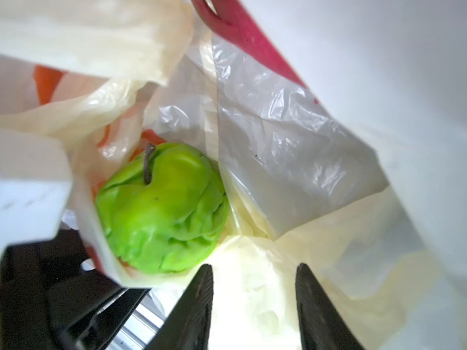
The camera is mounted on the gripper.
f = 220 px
Input: What is the lateral distance, with direction, from the gripper tips to the green fruit at x=164, y=218?
[A] right by 0.050 metres
[B] left by 0.050 metres
Output: [B]
Input: What's the approach-axis offset to the green fruit at x=164, y=218 from the fingertips?
[A] 0.054 metres
[B] 0.013 metres
[C] 0.026 metres
[D] 0.112 metres
Output: [C]
